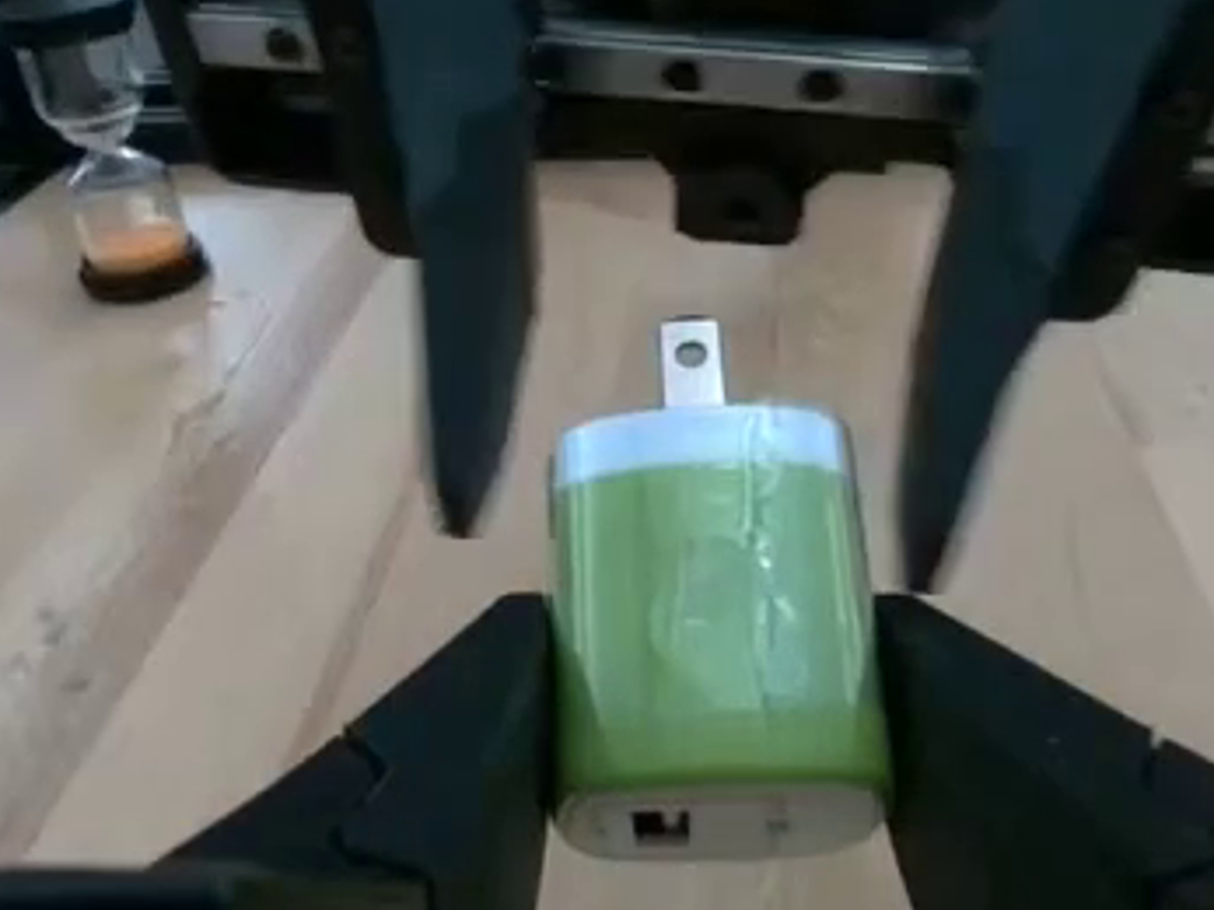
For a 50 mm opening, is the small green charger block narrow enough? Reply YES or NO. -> YES
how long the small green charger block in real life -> 40 mm
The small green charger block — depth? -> 96 mm
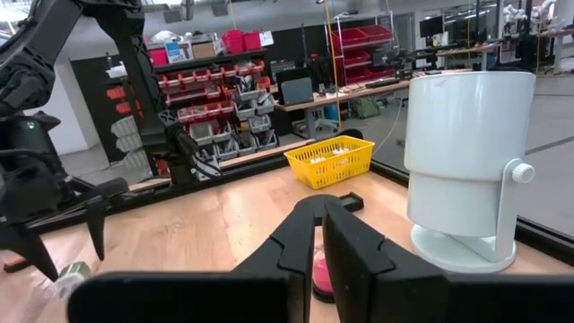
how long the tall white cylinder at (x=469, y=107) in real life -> 150 mm
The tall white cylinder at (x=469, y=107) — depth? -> 250 mm
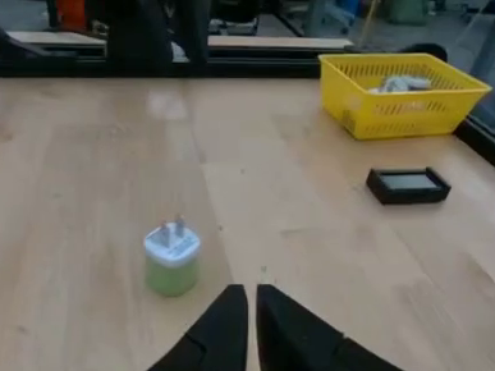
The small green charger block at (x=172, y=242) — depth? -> 257 mm
